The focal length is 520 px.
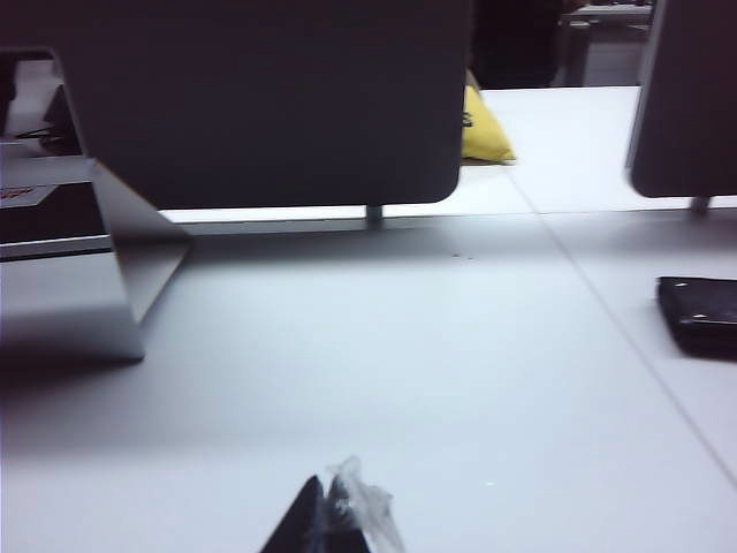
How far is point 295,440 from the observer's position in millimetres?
349

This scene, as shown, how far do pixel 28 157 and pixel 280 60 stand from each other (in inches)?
11.72

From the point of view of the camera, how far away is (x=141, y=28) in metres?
0.539

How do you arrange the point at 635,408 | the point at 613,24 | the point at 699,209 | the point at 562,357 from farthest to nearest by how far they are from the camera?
the point at 613,24, the point at 699,209, the point at 562,357, the point at 635,408

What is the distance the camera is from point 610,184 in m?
0.764

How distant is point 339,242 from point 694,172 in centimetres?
44.3

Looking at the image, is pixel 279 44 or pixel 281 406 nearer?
pixel 281 406

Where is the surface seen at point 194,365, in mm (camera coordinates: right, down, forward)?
(-144, 72, 418)

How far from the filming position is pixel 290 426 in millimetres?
359

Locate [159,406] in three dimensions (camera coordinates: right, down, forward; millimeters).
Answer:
(-155, 94, 379)

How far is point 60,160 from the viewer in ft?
1.121

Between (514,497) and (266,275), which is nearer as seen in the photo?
(514,497)

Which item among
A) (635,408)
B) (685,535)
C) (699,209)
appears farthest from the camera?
(699,209)

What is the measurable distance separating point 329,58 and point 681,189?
458mm

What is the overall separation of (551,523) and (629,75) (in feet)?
14.237

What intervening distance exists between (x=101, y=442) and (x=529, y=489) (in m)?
0.275

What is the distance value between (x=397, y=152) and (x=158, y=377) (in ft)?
1.196

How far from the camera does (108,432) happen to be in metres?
0.356

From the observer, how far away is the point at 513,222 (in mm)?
651

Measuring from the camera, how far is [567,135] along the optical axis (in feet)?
3.266

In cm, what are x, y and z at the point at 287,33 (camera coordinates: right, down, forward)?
(-9.2, -25.1, 54.9)

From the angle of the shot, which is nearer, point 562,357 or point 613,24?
point 562,357

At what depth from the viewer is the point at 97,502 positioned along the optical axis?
1.010 ft
